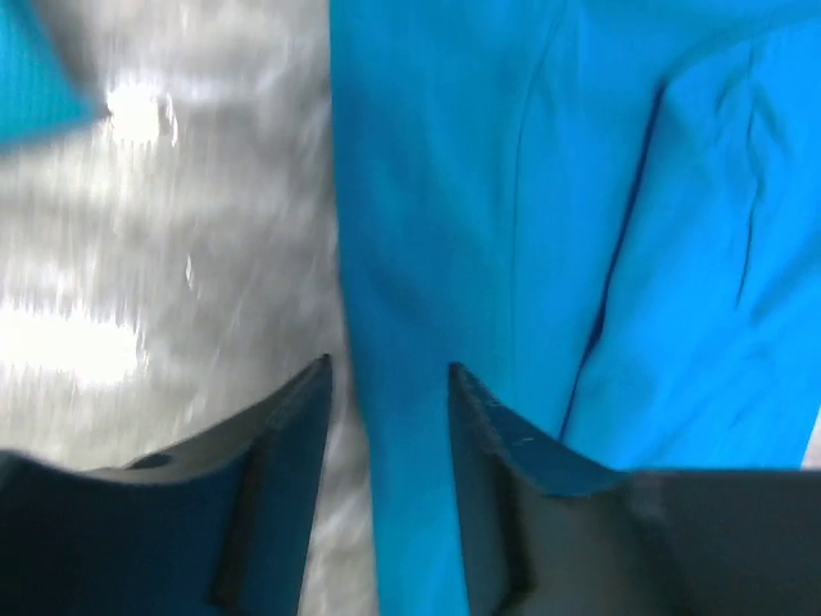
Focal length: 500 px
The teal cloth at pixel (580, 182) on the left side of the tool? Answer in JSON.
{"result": false}
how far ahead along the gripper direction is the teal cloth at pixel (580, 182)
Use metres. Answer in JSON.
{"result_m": 0.053}
